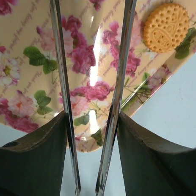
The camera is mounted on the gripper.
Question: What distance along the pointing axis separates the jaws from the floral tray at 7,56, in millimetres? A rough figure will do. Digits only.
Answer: 52

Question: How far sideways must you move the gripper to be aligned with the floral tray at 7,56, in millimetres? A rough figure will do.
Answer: 85 to the left

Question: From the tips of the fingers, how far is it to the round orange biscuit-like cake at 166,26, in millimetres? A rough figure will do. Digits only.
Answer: 114

